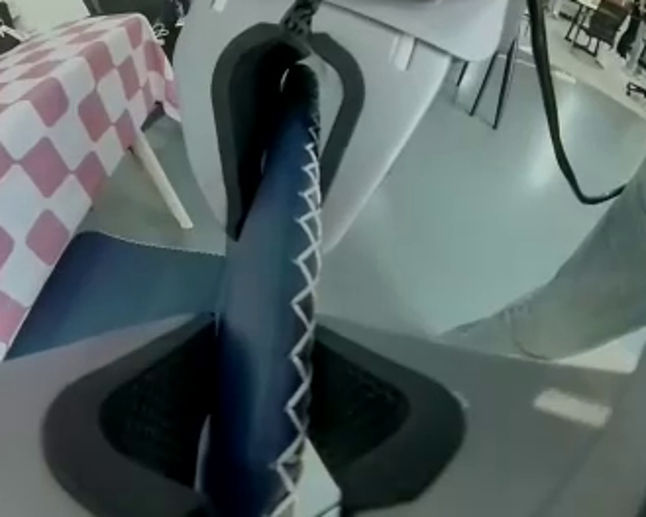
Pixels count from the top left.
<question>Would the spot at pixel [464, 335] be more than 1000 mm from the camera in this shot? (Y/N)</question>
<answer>N</answer>
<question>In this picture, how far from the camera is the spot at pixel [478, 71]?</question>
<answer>Looks like 175.0 cm.</answer>
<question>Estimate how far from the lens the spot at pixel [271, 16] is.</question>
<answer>Maybe 7.6 cm.</answer>
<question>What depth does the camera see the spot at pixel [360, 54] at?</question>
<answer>That's 8.3 cm.</answer>
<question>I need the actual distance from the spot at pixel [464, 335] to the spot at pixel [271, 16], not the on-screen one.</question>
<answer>Best guess: 86.3 cm.</answer>
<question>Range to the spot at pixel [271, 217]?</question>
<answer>Approximately 11.1 cm.</answer>
